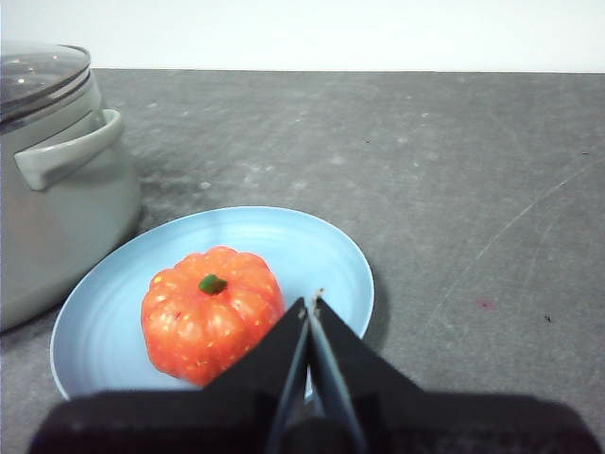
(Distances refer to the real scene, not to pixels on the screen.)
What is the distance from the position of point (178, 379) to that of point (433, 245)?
208 millimetres

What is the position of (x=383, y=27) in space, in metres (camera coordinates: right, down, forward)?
(0.119, -0.323, 0.698)

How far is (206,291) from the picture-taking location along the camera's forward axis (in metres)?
0.227

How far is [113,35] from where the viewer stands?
86.1 centimetres

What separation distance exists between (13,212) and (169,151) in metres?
0.286

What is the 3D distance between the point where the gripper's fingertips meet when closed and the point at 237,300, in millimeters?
99

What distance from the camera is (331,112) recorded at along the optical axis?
23.34 inches

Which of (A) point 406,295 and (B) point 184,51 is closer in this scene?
(A) point 406,295

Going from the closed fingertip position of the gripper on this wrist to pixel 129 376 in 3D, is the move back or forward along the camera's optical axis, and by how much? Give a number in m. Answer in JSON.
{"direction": "forward", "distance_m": 0.116}

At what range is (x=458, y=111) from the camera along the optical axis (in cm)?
55.3

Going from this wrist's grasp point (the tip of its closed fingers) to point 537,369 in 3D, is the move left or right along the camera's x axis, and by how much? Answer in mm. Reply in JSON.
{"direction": "right", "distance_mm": 128}

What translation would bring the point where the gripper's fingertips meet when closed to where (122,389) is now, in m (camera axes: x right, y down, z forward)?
(-0.106, 0.067, 0.108)

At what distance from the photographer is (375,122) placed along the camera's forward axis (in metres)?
0.547

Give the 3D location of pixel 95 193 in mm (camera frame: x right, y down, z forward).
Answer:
(-148, -22, 294)

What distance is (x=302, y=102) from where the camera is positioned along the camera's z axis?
2.075ft

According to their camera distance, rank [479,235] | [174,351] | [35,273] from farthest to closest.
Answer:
[479,235] > [35,273] > [174,351]

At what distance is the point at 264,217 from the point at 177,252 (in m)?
0.074

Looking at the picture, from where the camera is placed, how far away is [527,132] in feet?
1.585

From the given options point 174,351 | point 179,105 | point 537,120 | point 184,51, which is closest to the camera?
point 174,351

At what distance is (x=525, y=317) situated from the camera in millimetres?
271

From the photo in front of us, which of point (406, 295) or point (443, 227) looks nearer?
point (406, 295)

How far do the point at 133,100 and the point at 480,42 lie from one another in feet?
1.841

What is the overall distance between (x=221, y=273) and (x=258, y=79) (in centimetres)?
58.6

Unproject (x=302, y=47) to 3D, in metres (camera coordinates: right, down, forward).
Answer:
(-0.013, -0.316, 0.758)

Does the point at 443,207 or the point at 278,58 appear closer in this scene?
the point at 443,207

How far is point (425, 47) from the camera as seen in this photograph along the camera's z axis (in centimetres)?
69.6

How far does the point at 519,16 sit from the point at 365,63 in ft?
0.792
